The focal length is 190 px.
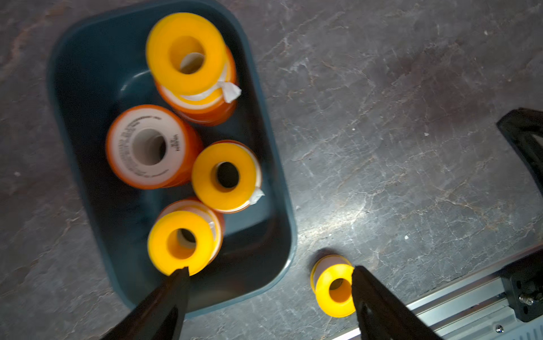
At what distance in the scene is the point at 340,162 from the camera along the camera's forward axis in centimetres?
23.5

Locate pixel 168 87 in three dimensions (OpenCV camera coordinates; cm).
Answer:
(-7.7, -5.8, 14.6)

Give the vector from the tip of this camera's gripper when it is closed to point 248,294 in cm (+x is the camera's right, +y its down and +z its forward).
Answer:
(-1.9, 5.4, 7.5)

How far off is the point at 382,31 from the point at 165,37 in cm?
24.1

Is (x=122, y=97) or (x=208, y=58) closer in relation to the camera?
(x=208, y=58)

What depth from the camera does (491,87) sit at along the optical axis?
244mm

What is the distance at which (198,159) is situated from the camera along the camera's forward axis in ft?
0.57

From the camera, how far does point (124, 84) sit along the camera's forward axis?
0.21 meters

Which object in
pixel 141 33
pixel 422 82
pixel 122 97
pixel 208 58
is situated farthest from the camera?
pixel 422 82

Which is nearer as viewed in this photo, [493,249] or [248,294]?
[248,294]

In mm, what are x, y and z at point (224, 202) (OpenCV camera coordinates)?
(-42, 30, 177)

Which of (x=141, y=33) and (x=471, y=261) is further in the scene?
(x=471, y=261)

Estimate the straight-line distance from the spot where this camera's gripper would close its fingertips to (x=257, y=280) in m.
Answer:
0.10

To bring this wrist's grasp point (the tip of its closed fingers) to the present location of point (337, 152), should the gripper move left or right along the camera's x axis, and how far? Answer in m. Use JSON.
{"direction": "right", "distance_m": 0.084}

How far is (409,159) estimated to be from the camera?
0.791ft

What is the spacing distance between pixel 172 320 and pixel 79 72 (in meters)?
0.21

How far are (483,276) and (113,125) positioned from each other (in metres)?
0.47

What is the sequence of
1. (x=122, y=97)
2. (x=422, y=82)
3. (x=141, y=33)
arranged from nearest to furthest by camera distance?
(x=141, y=33) < (x=122, y=97) < (x=422, y=82)

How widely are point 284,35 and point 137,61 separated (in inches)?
6.38

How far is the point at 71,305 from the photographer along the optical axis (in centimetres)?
22.4

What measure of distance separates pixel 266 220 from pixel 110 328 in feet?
0.74

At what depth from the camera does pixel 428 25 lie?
234 mm

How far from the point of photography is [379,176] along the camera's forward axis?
0.785 ft

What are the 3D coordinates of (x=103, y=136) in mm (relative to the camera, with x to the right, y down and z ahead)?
(-162, -29, 187)

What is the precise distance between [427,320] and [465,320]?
0.176 feet

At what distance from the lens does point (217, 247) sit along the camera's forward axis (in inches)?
7.56

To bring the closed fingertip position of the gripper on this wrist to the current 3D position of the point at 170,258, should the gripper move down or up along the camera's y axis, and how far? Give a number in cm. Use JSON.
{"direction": "down", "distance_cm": 2.7}
